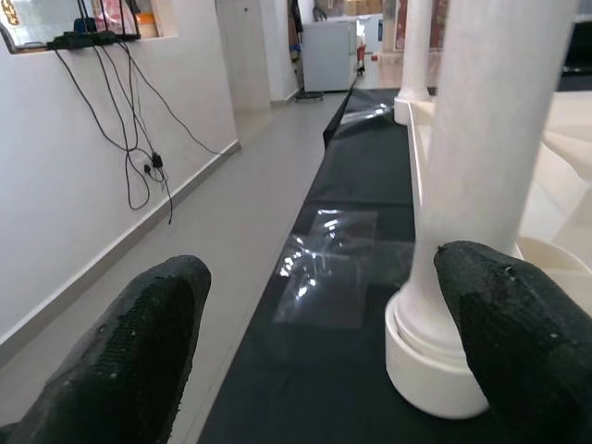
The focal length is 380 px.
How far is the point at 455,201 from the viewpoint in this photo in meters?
0.135

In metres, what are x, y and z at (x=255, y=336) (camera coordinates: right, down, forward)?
(-0.028, 0.071, 0.234)

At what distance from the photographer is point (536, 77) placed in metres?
0.116

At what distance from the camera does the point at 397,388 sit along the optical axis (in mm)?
189

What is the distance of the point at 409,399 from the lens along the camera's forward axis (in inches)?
7.16

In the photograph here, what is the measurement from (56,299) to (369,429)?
148.9 centimetres

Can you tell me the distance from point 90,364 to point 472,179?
4.77 inches

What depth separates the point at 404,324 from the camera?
182mm

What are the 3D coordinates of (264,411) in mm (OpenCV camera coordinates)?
(-19, 94, 187)

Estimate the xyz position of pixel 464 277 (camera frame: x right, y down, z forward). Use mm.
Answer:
(36, 12, 85)

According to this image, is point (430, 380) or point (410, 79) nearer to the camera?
point (430, 380)

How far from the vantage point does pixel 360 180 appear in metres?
0.422

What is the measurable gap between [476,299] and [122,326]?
69 millimetres

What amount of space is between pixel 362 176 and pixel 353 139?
0.131 metres

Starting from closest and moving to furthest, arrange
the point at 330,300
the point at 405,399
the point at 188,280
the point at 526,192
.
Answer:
the point at 188,280
the point at 526,192
the point at 405,399
the point at 330,300

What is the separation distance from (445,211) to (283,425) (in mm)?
124

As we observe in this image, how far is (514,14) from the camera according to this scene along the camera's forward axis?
0.359 ft

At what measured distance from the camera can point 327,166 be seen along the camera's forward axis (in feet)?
1.538

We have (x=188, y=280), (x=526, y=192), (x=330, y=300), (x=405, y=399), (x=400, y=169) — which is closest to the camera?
(x=188, y=280)

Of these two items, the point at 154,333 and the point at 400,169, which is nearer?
the point at 154,333

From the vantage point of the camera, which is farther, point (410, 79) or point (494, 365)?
point (410, 79)

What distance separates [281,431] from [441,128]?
14.9 cm

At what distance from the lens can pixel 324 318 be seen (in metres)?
0.241
